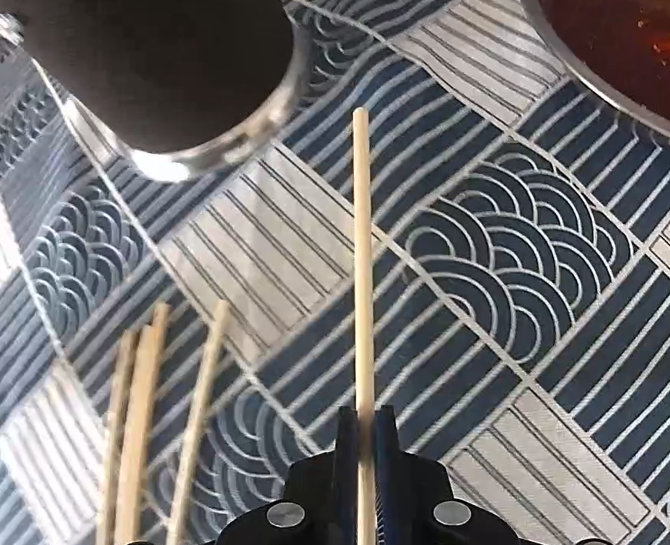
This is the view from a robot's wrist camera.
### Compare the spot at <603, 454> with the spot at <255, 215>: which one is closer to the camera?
The spot at <603, 454>.

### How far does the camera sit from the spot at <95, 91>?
16.4 cm.

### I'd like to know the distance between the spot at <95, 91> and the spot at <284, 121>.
8.9 cm.

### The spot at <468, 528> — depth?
6.8 cm.

